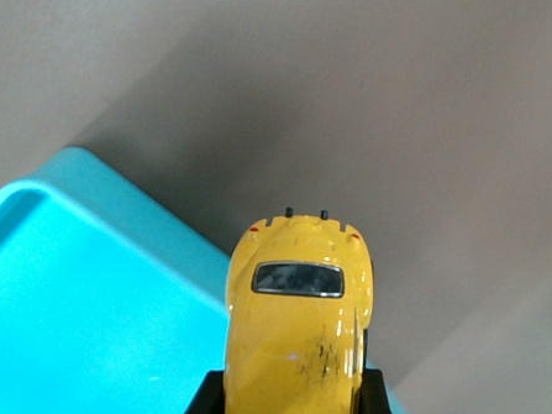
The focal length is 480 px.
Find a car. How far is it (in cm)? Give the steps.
Position in the image: (300, 271)
Opposite edges: (226, 354), (363, 364)
Span in the image = √((363 − 226)² + (364 − 354)²) = 137 px
Actual span ≈ 3.9 cm
Distance = focal length × actual span / span in the image = 480 × 3.9 / 137 = 13.7 cm
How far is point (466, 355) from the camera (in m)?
0.460
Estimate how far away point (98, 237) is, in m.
0.310
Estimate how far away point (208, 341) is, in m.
0.363
